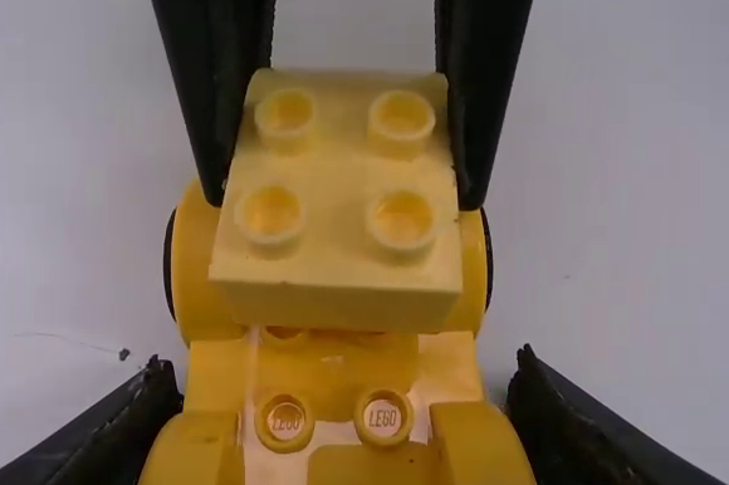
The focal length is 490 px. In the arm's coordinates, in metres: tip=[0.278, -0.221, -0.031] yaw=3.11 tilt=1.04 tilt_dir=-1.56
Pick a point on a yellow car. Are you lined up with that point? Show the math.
Yellow car: pixel (338, 375)
Where the gripper would land if lowered vertically: (340, 387)
Offset right in the image ≈ 0.001 m
Offset up in the image ≈ 0.000 m
Image right, in the arm's axes = (cos(yaw), sin(yaw)) = (cos(3.11), sin(3.11)) = (-1.000, 0.032)
Image up, in the arm's axes = (-sin(yaw), cos(yaw)) = (-0.032, -1.000)
Move = offset right × image right + offset up × image up = 0.001 × (-1.000, 0.032) + 0.000 × (-0.032, -1.000) = (-0.001, 0.000) m
Goal = tip + move = (0.278, -0.221) + (-0.001, 0.000) = (0.277, -0.221) m
Distance to move = √((-0.001)² + 0.000²) = 0.001 m
Lined up (within 0.02 m)? 0.001 < 0.02, so yes
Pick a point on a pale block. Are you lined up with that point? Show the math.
Pale block: pixel (336, 192)
Where the gripper would land if lowered vertically: (340, 387)
Offset right in the image ≈ 0.002 m
Offset up in the image ≈ 0.019 m
Image right, in the arm's axes = (cos(yaw), sin(yaw)) = (cos(3.11), sin(3.11)) = (-1.000, 0.032)
Image up, in the arm's axes = (-sin(yaw), cos(yaw)) = (-0.032, -1.000)
Move = offset right × image right + offset up × image up = 0.002 × (-1.000, 0.032) + 0.019 × (-0.032, -1.000) = (-0.003, -0.019) m
Goal = tip + move = (0.278, -0.221) + (-0.003, -0.019) = (0.275, -0.240) m
Distance to move = √((-0.003)² + (-0.019)²) = 0.019 m
Lined up (within 0.02 m)? 0.019 < 0.02, so yes
